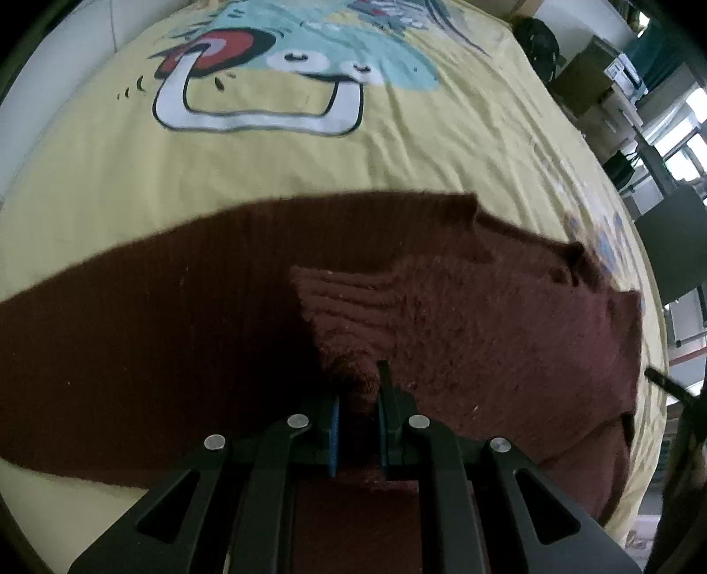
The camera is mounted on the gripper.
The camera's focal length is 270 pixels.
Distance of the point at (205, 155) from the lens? That's 0.178 m.
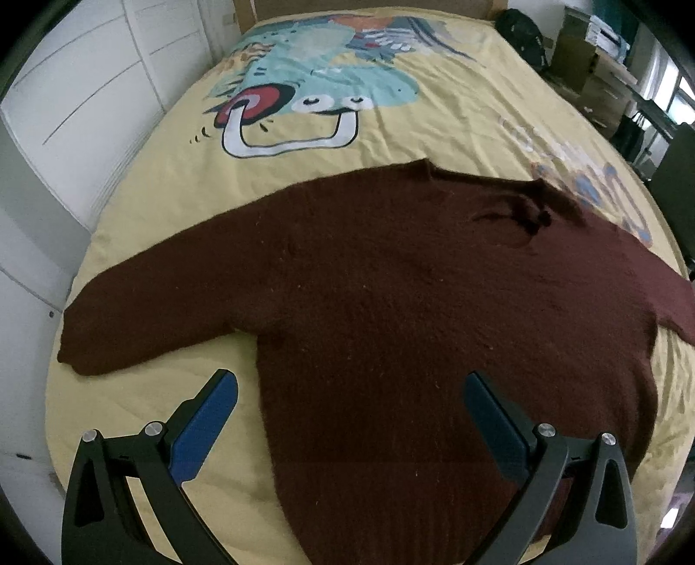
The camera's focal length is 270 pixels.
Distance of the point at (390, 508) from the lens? That's 0.168 m.
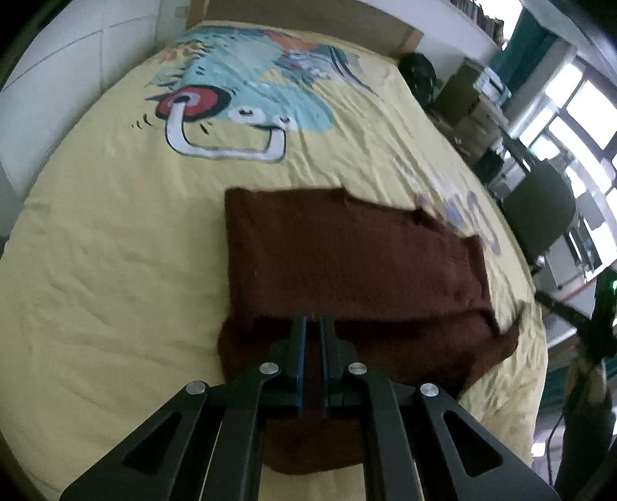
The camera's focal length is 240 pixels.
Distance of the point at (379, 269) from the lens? That's 0.317 m.
